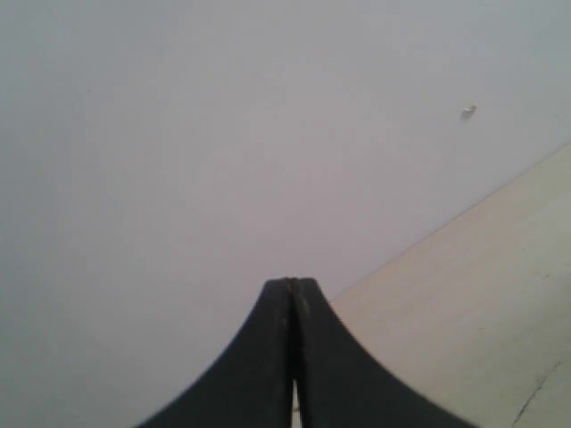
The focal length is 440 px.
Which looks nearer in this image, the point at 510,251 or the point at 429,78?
the point at 510,251

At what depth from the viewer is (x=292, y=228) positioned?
0.68m

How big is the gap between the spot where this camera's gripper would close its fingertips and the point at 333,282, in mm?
604

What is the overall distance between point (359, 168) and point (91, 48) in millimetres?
406

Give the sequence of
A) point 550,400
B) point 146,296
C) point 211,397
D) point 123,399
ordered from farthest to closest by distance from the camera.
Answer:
point 123,399
point 146,296
point 550,400
point 211,397

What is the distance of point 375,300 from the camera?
628 mm

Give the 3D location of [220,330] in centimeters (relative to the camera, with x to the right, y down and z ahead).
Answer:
(-10.6, 22.9, 73.9)

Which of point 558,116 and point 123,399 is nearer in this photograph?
point 558,116

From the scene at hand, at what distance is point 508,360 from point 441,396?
0.224 ft

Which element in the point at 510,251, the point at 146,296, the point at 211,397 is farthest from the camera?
the point at 146,296

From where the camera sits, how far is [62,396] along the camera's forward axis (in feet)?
2.63

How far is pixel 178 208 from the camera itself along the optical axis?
2.200 ft

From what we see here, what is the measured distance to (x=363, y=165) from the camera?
642 mm

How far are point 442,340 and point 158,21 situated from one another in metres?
0.52

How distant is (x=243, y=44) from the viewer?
1.945 feet

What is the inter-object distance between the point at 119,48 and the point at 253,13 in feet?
0.62

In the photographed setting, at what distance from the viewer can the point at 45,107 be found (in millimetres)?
626

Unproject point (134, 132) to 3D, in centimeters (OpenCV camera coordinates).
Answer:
(-21.5, -8.9, 63.4)

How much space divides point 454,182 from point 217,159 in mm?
350

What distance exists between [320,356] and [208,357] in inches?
28.79

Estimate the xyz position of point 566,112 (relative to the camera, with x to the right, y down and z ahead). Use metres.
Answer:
(0.388, -0.111, 0.607)

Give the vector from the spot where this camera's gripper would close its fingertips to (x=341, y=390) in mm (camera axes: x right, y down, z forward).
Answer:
(7, -2, -52)

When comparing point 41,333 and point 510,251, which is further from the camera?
point 41,333

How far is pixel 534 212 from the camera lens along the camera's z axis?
543mm

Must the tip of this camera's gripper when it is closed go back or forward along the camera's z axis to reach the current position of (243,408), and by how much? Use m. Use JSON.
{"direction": "back", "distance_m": 0.057}

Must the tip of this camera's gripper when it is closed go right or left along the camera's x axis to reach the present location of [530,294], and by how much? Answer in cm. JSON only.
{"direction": "right", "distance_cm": 24.1}

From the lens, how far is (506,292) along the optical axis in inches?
18.19
